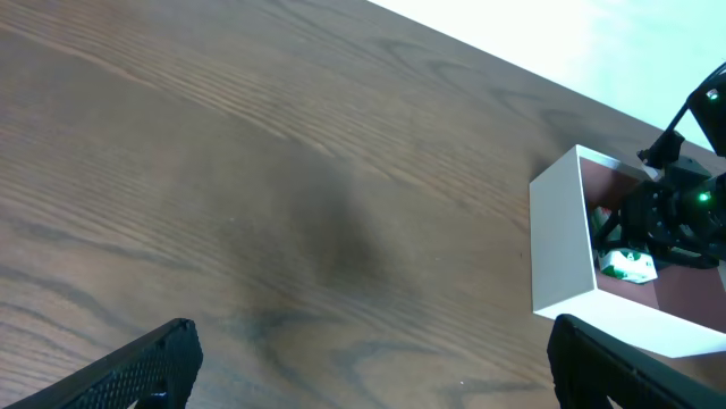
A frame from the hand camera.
The distance from the gripper fingertips to the container seen at (562, 240) is what? Answer: 38 cm.
